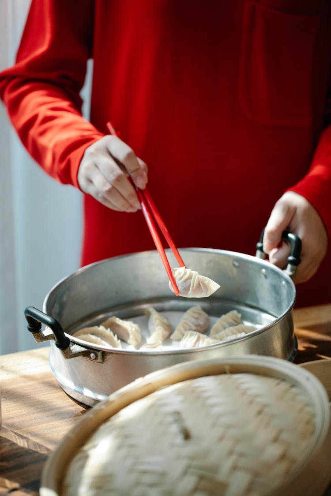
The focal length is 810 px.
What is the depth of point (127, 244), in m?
1.211
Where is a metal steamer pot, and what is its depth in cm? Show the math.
Location: (152, 289)
Endpoints: (35, 337), (295, 291)
Span in pixels = √((295 − 35)² + (337 − 291)²) = 264 px
Physical span ≈ 33.1 cm
Depth = focal length × physical span / span in pixels = 810 × 33.1 / 264 = 101.6 cm
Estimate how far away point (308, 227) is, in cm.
102.9
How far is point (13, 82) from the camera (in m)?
1.166
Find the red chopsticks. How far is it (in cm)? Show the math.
Location: (152, 227)
Endpoints: (110, 122), (178, 294)
Span in pixels = √((178 − 110)² + (294 − 122)²) = 185 px
Physical span ≈ 22.5 cm
Depth = focal length × physical span / span in pixels = 810 × 22.5 / 185 = 98.5 cm
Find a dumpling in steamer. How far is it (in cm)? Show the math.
Location: (193, 284)
Endpoints: (174, 277), (215, 291)
Span in pixels = √((215 − 174)² + (291 − 277)²) = 43 px
Physical span ≈ 5.0 cm
Depth = focal length × physical span / span in pixels = 810 × 5.0 / 43 = 94.2 cm
